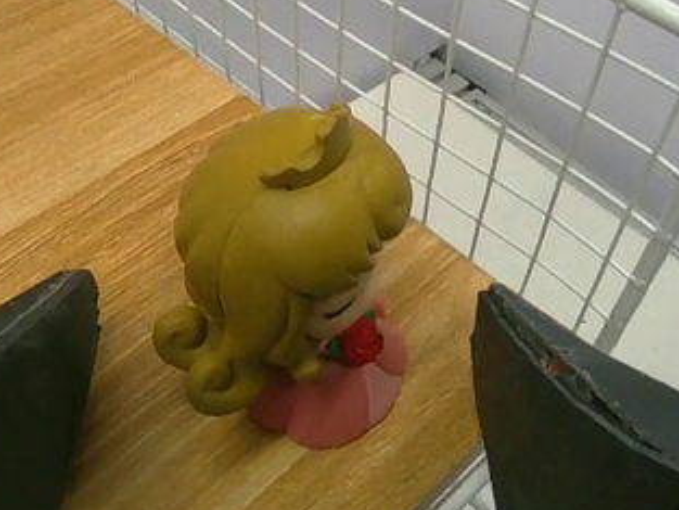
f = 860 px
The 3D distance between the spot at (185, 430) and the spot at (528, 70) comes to 0.738 m.
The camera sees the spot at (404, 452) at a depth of 0.146 m.
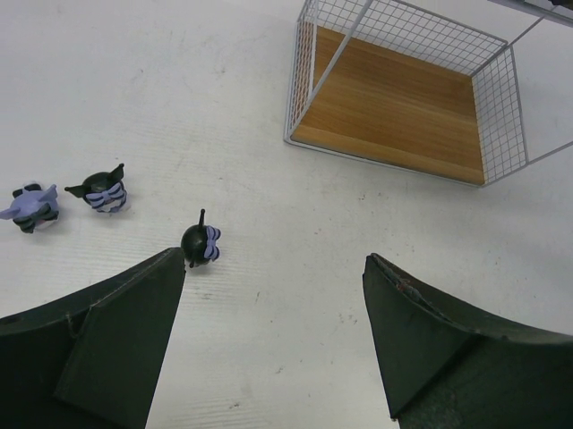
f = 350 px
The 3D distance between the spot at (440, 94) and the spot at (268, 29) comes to 0.269 m.
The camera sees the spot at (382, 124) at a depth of 0.466 m.
